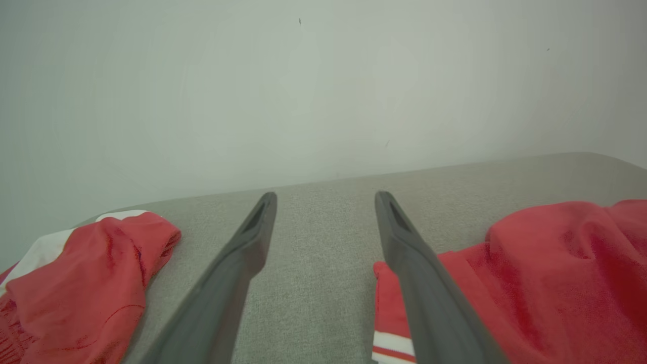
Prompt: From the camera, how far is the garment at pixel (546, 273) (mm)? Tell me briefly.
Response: Maybe 170mm.

